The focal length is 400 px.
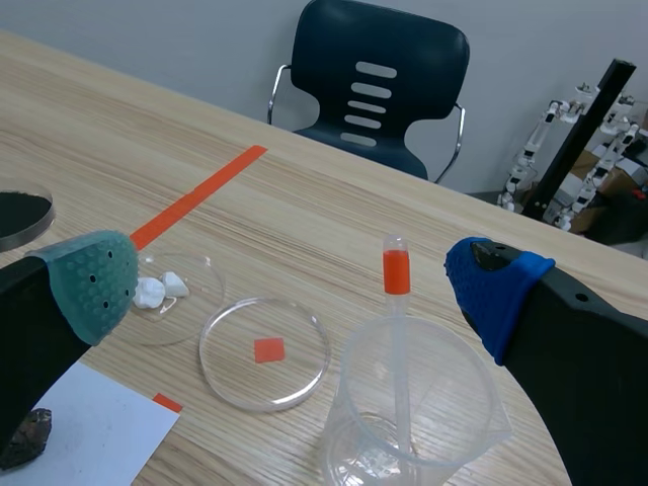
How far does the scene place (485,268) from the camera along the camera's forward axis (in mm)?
100

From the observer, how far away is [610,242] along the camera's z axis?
1843mm

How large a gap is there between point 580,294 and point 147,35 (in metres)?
1.250

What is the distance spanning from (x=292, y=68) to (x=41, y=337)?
109.2 cm

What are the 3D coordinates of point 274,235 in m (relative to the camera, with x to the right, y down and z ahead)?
(-0.054, -0.005, 0.383)

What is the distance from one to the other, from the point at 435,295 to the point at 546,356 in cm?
28.7

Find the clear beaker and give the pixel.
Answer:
(461, 436)

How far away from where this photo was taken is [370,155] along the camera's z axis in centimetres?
118.5

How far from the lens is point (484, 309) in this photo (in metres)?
0.100

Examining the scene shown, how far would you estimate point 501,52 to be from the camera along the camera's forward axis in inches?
53.55

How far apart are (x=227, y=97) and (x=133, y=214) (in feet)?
3.078

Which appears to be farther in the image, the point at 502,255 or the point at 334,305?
the point at 334,305

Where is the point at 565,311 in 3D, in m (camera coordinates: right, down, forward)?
(0.045, 0.014, 0.075)

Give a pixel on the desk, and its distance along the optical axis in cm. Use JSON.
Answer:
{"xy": [305, 203], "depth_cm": 43.1}

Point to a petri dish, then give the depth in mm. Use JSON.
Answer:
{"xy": [265, 350], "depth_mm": 285}

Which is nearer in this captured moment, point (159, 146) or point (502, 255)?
point (502, 255)

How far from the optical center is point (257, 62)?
114.8cm

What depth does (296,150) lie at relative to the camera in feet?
1.686

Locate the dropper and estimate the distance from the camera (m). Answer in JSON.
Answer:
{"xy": [397, 339], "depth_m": 0.207}

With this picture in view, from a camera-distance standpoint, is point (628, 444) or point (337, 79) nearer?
point (628, 444)

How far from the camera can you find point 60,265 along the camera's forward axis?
0.084 metres
